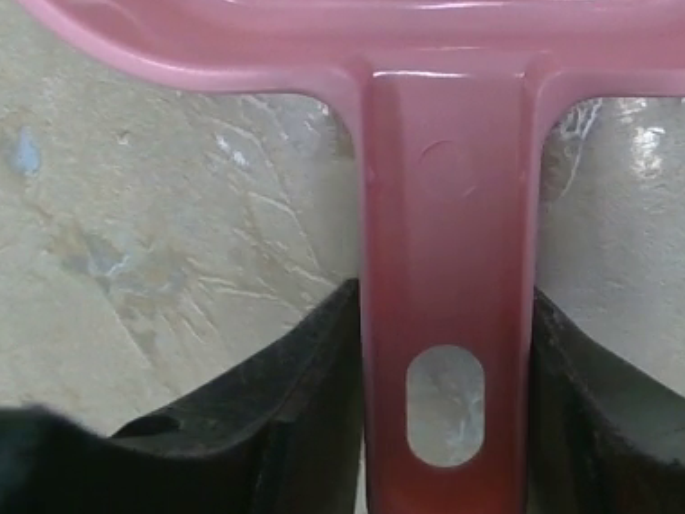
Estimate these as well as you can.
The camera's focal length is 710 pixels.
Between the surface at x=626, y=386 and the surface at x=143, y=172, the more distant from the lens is the surface at x=143, y=172.
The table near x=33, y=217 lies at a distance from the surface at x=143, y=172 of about 2.8 cm.
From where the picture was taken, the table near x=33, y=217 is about 15.8 cm away.
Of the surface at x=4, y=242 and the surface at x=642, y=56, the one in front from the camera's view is the surface at x=642, y=56.
